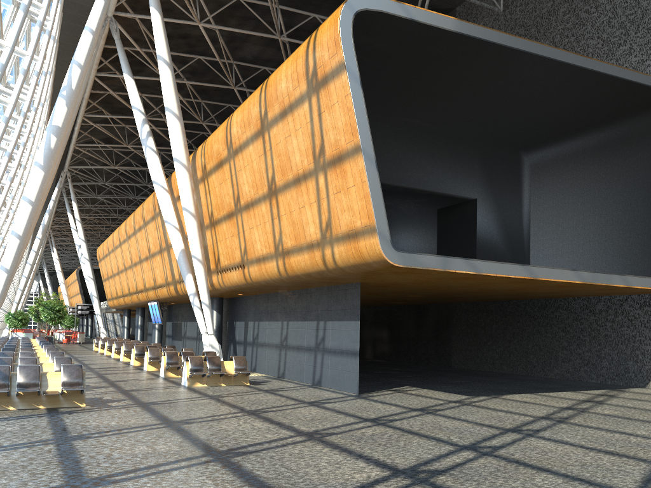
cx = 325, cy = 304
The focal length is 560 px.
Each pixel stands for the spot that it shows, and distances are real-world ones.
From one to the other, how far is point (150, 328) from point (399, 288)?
27.2 meters

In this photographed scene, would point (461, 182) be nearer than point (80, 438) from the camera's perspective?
No

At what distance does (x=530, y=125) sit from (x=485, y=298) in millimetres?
6463

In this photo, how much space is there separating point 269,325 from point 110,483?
14.6 metres

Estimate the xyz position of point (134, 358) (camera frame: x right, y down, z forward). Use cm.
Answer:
(-823, 232, 2415)

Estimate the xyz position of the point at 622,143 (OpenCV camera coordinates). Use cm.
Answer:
(974, -530, 1837)

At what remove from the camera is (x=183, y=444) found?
825 cm

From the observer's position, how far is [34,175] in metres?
17.4

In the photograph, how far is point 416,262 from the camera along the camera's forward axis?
456 inches

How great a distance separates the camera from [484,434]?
9549 mm

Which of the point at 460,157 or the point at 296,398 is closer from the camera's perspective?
the point at 296,398

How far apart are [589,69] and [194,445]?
43.9 ft

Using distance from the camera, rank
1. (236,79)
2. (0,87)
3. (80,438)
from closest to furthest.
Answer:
(80,438) < (0,87) < (236,79)

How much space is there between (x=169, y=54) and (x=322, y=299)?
9.73 meters

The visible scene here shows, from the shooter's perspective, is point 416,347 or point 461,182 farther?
point 416,347

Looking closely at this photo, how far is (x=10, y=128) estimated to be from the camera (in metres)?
16.3

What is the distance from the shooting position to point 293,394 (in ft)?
48.3

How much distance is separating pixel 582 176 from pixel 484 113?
489 cm

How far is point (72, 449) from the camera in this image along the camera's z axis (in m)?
7.76

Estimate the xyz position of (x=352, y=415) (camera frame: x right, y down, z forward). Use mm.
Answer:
(546, 2247, 11336)

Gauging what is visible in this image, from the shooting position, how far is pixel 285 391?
15.4 m

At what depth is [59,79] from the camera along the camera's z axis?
92.7 feet

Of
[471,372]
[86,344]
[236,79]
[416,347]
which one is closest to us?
[471,372]
